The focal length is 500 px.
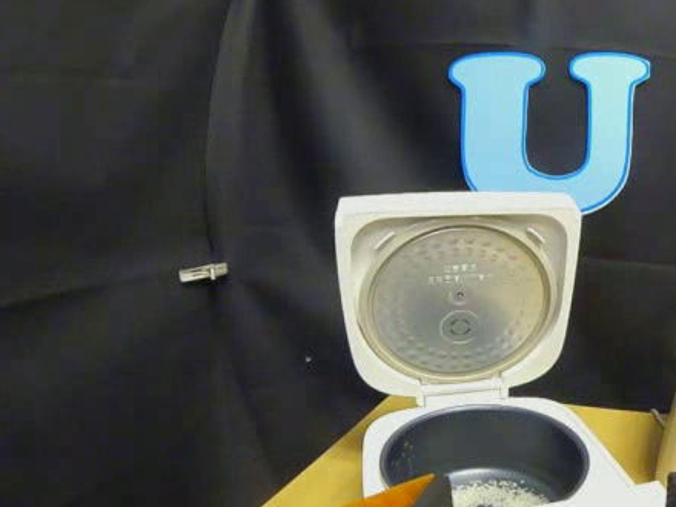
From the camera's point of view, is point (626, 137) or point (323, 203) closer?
point (626, 137)

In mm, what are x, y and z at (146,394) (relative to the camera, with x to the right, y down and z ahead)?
(-401, 289, 884)

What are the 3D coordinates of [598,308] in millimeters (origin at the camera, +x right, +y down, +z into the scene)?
(421, 105, 716)

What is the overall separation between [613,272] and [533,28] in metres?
0.491

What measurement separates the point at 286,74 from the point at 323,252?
40.8cm

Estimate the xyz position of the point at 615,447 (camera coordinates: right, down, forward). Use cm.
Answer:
(37.3, 32.9, 57.4)

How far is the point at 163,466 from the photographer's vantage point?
887mm

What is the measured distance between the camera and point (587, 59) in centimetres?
65.4

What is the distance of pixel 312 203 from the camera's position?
0.965 metres

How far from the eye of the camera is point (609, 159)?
666mm

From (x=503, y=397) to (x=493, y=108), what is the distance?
528 mm

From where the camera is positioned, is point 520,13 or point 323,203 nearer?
point 520,13

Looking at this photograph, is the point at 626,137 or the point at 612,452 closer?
the point at 612,452

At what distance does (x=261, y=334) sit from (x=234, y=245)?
0.706 ft

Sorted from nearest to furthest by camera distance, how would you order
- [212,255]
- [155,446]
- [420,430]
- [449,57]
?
1. [420,430]
2. [449,57]
3. [155,446]
4. [212,255]

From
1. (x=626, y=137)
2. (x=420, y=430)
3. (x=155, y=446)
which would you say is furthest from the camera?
(x=155, y=446)

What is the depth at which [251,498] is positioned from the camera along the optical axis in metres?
1.052

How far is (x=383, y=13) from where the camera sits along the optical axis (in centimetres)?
83.2

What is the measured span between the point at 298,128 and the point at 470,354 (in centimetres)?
62.8

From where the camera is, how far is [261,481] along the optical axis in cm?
108.5

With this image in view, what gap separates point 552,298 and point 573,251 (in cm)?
6.8

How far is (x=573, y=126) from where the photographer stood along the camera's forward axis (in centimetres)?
69.2

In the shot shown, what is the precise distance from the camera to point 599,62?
2.117 ft
